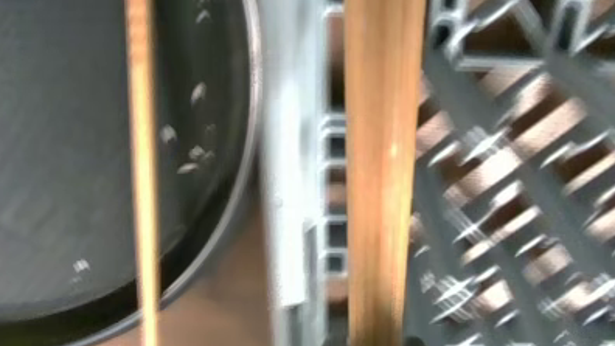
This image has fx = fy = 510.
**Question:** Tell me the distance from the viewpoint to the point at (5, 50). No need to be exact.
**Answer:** 22 cm.

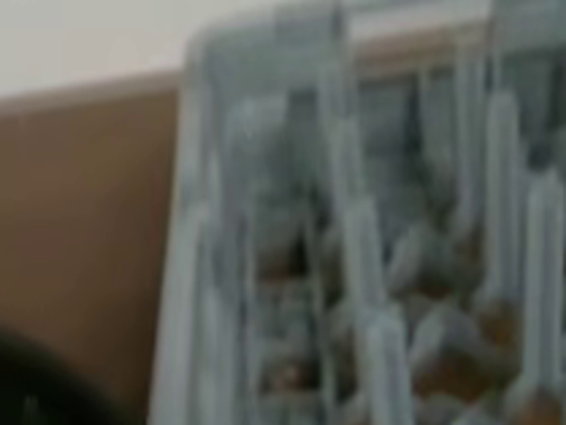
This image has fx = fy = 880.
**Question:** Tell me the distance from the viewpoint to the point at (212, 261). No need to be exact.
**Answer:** 30 cm.

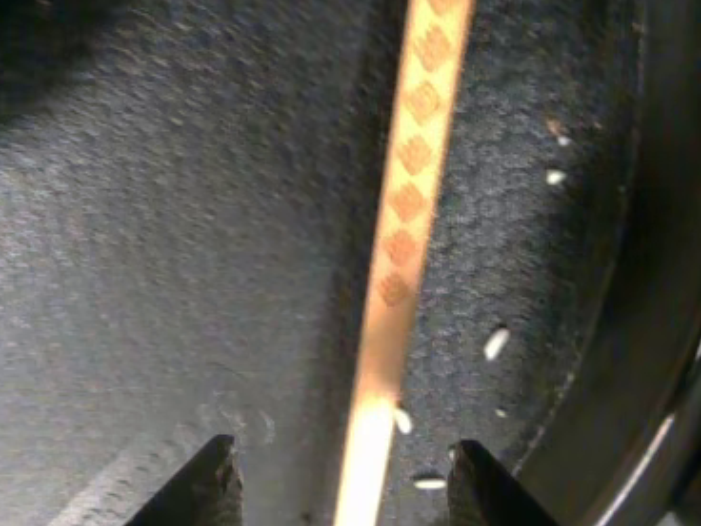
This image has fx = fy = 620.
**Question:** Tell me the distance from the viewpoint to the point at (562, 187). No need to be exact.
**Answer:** 10 cm.

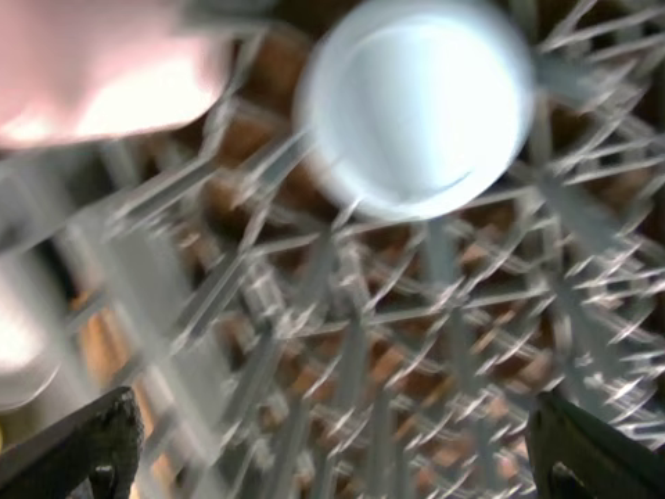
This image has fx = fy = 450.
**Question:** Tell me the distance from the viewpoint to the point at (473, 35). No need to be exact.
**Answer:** 10 cm.

